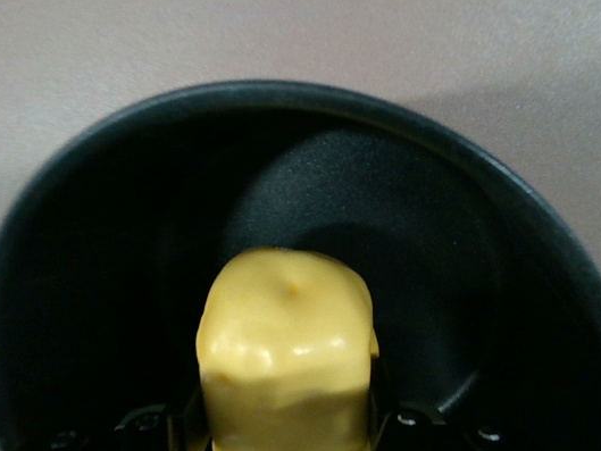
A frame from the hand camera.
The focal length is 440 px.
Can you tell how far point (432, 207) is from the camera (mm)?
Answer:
181 millimetres
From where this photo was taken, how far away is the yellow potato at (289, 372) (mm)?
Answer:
136 millimetres
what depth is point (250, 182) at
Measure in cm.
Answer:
19.1 centimetres
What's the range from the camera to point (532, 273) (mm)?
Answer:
165 millimetres
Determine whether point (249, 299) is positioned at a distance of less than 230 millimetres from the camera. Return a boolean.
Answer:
true
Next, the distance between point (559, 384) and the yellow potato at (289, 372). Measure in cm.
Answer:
9.9 centimetres
